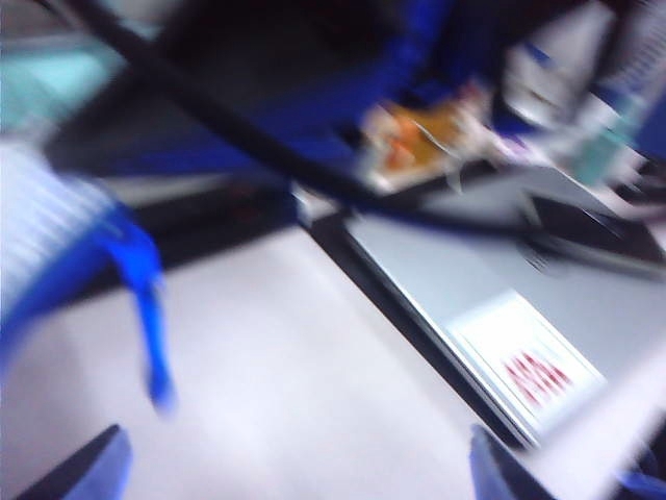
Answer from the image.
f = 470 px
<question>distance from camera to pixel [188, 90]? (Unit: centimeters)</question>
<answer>9.6</answer>
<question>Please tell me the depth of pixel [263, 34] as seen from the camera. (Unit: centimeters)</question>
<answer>10.7</answer>
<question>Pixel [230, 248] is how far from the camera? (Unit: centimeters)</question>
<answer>40.9</answer>
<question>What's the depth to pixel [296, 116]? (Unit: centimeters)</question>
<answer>10.6</answer>
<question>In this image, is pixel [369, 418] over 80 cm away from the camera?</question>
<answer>No</answer>
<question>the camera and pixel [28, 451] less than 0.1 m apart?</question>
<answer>No</answer>
